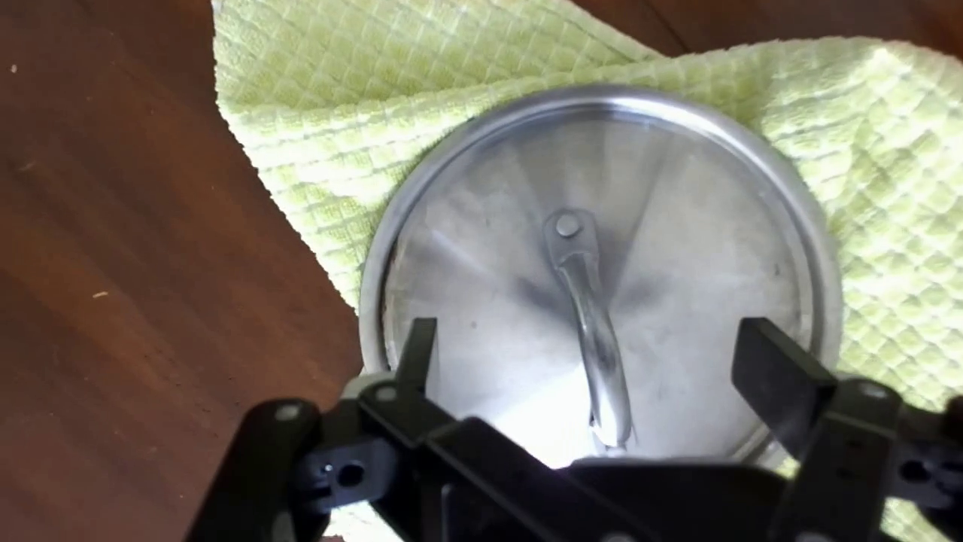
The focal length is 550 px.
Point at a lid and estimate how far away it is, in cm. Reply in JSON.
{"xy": [599, 226], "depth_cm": 21.6}
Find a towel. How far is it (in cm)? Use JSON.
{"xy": [356, 77], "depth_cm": 22.6}
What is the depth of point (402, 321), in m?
0.24
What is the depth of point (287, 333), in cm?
25.6
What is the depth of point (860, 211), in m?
0.21
